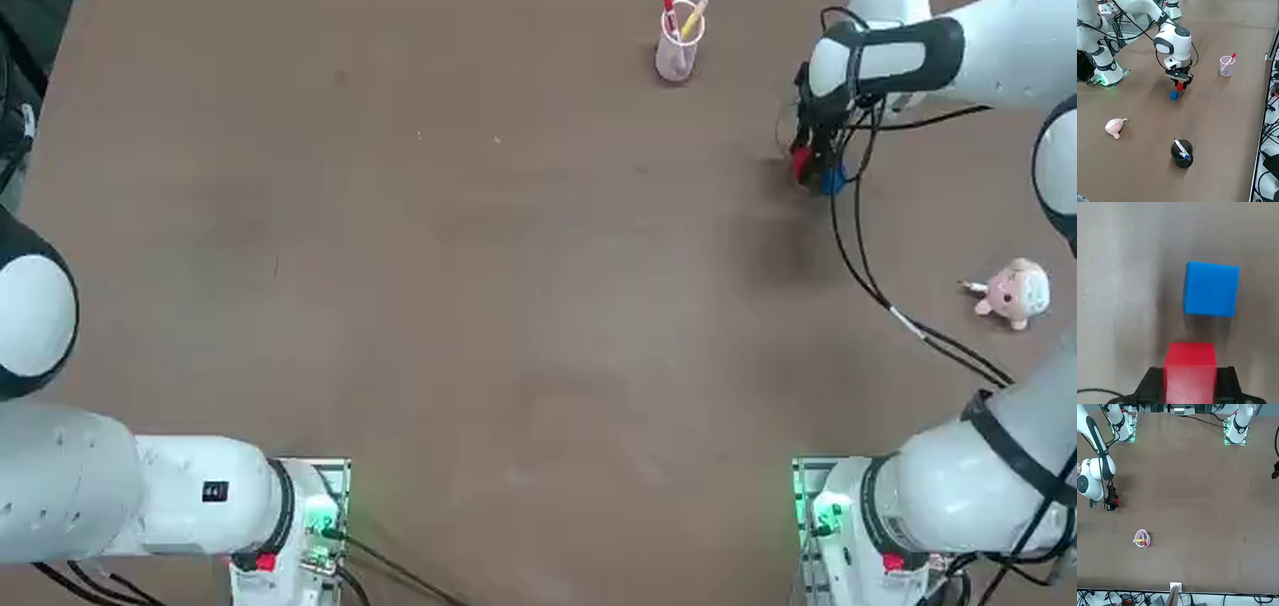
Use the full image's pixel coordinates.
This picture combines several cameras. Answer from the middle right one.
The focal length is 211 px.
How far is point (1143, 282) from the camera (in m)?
0.166
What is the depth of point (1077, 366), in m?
0.169
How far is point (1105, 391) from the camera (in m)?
0.176
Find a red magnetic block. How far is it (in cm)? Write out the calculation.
Pixel: (1189, 375)
Edges: (1164, 376), (1215, 376)
Size in the image = 1215 - 1164 = 51 px
Actual size ≈ 3.1 cm
Distance from the camera = focal length × actual size / size in the image = 211 × 3.1 / 51 = 12.8 cm
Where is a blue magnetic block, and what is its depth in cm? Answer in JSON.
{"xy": [1211, 288], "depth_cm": 14.0}
